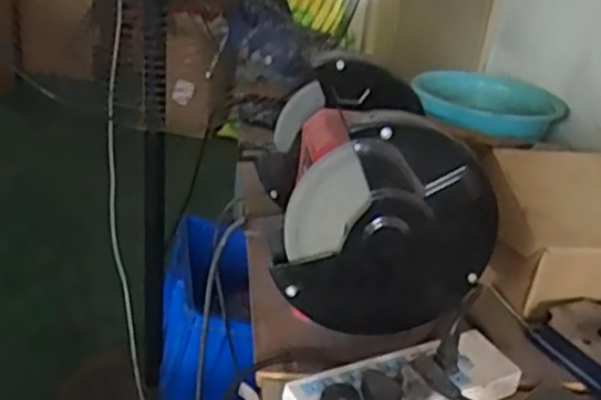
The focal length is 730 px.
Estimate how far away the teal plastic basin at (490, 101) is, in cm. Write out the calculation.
Edge pixels: (411, 86), (568, 114)
True size ≈ 32.9 cm
Size in the image = √((568 − 411)² + (114 − 86)²) = 159 px
Distance = focal length × true size / size in the image = 730 × 32.9 / 159 = 151.1 cm
